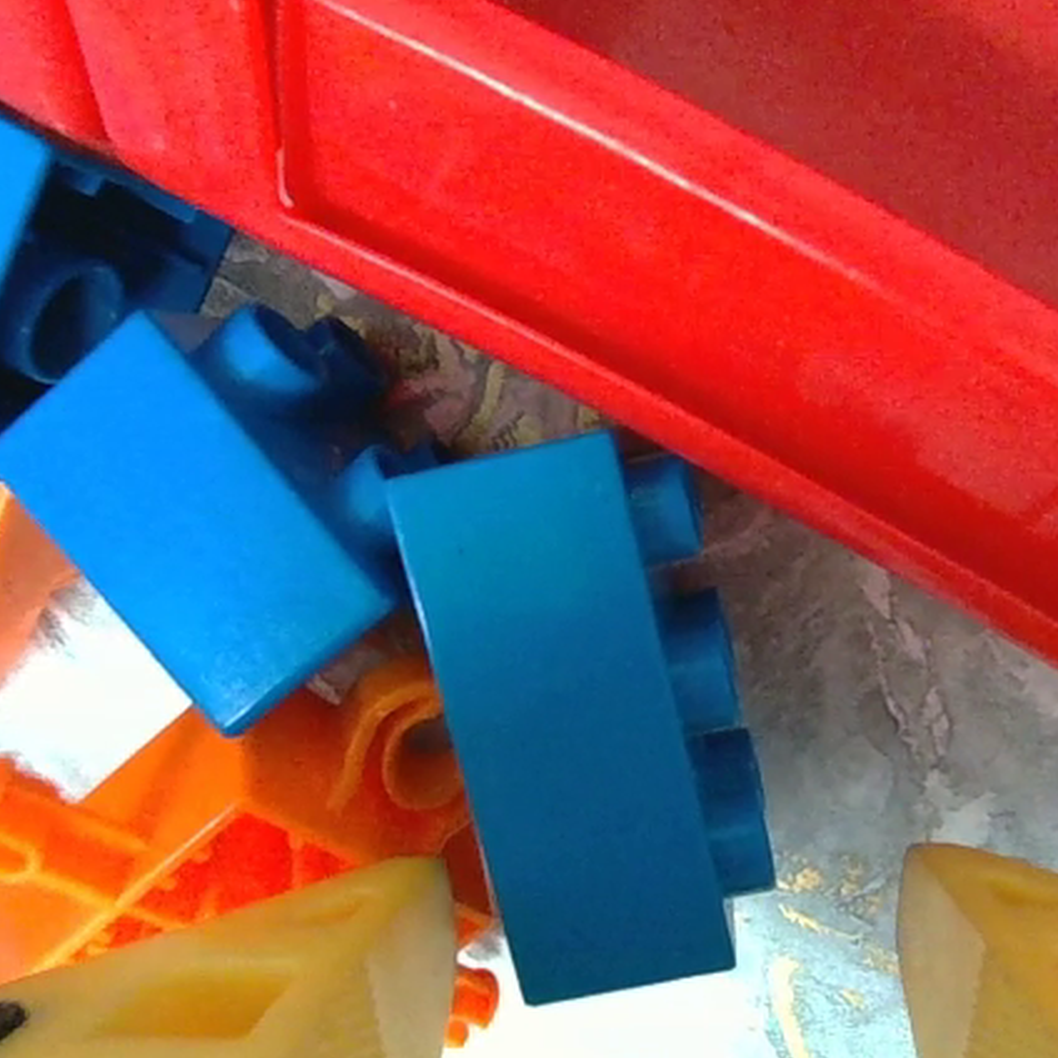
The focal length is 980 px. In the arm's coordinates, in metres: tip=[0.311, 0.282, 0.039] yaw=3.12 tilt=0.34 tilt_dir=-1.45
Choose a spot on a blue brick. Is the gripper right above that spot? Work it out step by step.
Blue brick: pixel (567, 717)
Going straight down, the gripper lands at: (678, 898)
Error right in the image: about -0.008 m
Error up in the image: about 0.021 m
Image right, in the arm's axes = (cos(yaw), sin(yaw)) = (cos(3.12), sin(3.12)) = (-1.000, 0.022)
Image up, in the arm's axes = (-sin(yaw), cos(yaw)) = (-0.022, -1.000)
Move = error right * image right + error up * image up = -0.008 * (-1.000, 0.022) + 0.021 * (-0.022, -1.000) = (0.008, -0.021) m
Target = tip + move = (0.311, 0.282) + (0.008, -0.021) = (0.319, 0.261) m
Distance to move = sqrt(0.008^2 + (-0.021)^2) = 0.022 m
Lined up (within 0.02 m)? 0.022 >= 0.02, so no
